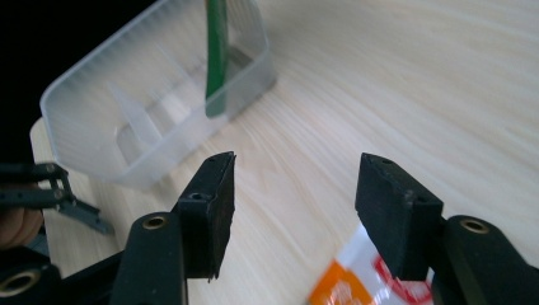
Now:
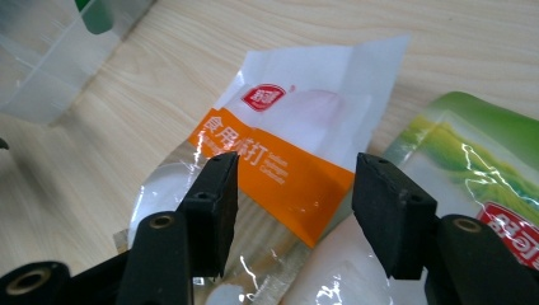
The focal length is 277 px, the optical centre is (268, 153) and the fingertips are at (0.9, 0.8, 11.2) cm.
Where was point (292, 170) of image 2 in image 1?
out of view
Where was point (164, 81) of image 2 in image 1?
[272, 190]
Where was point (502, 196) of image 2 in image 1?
out of view
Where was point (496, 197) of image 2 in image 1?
out of view
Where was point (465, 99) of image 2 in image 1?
out of view
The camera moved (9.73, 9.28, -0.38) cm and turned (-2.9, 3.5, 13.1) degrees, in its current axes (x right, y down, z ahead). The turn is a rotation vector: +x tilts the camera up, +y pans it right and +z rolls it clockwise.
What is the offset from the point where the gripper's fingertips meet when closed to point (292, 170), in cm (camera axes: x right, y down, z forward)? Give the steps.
Match in image 1: out of view, so can't triangulate
Depth ~ 14.8 cm
Right of the camera = (x - centre x) * depth / focal length = (292 - 268) * 14.8 / 277 = 1.3 cm
Down from the camera = (y - centre y) * depth / focal length = (170 - 153) * 14.8 / 277 = 0.9 cm
From the fingertips = (right, down, depth) - fingertips = (1.3, 0.9, 14.8) - (0.9, 0.8, 11.2) = (0.4, 0.1, 3.6) cm
Between the fingers? no
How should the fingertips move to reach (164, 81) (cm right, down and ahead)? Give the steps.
Match in image 1: (272, 190)
Lens distortion: small
With the camera's turn undone = (272, 190) rotated by (2.9, -3.5, -13.1) degrees = (262, 176)
Disparity in x = 262 - 164 = 98 px
Pixels from centre = 262 - 268 = -6 px
Depth = (focal length * move right - pixels from centre * move ahead) / disparity = (277 * 9.73 - (-6) * (-0.38)) / 98 = (2695.21 - 2.28) / 98 = 2692.93 / 98 = 27.5 cm
Right of the camera = (x - centre x) * depth / focal length = (164 - 268) * 27.5 / 277 = -10.3 cm
Down from the camera = (y - centre y) * depth / focal length = (81 - 153) * 27.5 / 277 = -7.1 cm
From the fingertips = (right, down, depth) - fingertips = (-10.3, -7.1, 27.5) - (0.9, 0.8, 11.2) = (-11.2, -7.9, 16.3) cm
Between the fingers? no
